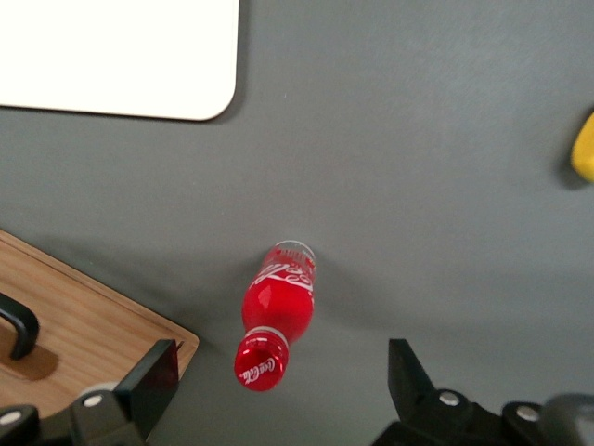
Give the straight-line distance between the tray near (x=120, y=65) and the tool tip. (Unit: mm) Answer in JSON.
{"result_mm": 314}

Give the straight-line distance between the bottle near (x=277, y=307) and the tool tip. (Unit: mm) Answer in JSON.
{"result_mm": 83}

